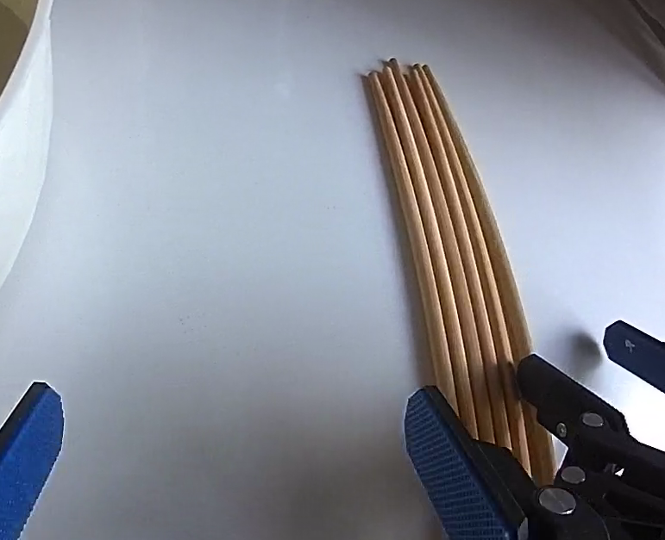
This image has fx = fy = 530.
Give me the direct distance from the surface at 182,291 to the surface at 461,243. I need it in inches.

4.5 in

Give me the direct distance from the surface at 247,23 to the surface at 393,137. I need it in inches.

4.0 in

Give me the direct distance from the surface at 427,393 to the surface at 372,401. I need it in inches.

2.9 in

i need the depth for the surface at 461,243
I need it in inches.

8.6 in

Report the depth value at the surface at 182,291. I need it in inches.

7.3 in

